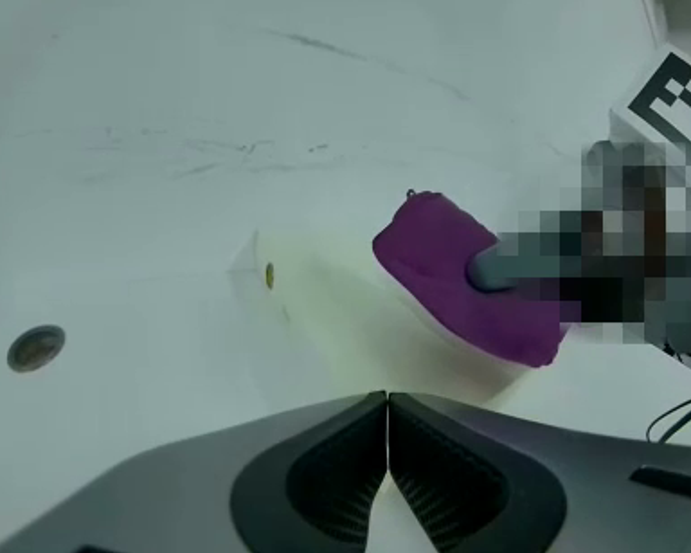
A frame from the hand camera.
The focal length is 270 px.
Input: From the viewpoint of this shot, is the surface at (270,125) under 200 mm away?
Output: No
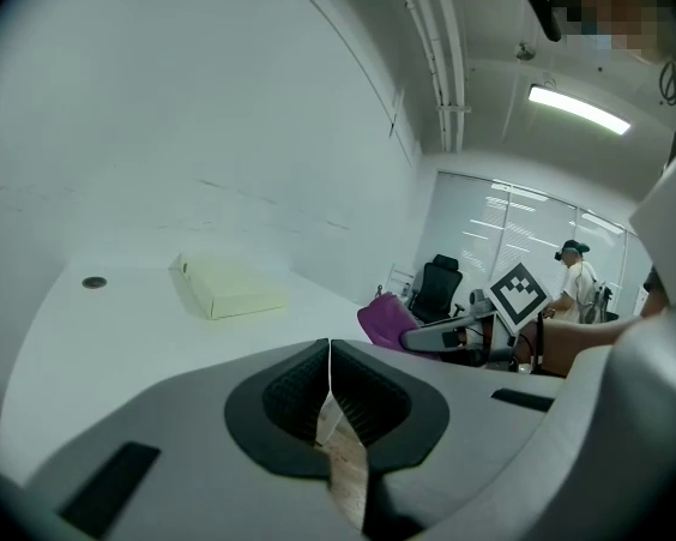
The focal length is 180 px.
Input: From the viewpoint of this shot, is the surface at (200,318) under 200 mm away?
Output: No
